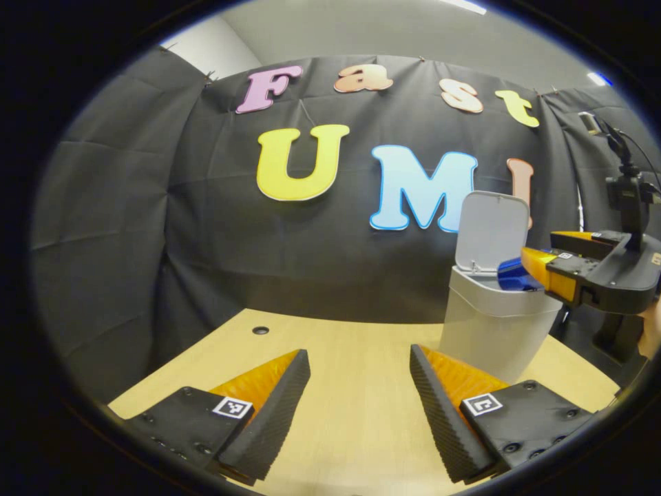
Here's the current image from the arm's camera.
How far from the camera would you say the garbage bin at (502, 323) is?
10.3 inches
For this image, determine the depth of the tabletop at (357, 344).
24.1 inches
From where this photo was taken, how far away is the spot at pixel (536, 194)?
21.3 inches
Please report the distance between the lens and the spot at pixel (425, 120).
24.9 inches
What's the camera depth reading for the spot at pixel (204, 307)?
33.8 inches
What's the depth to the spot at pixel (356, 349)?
22.9 inches
